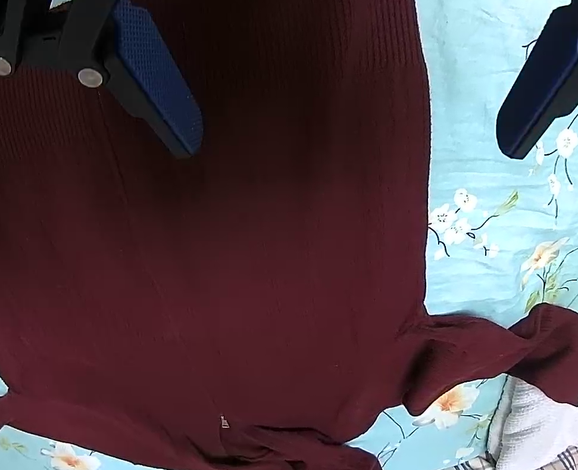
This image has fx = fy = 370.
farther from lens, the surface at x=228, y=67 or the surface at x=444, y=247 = surface at x=444, y=247
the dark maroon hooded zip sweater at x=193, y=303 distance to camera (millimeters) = 292
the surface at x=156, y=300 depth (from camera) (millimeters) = 286
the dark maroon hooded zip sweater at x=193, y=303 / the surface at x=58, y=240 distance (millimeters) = 122
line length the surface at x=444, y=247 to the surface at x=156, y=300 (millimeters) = 252
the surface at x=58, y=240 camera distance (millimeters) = 239
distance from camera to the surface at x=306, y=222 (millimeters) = 259
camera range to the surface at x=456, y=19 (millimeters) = 195
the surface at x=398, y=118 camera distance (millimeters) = 223
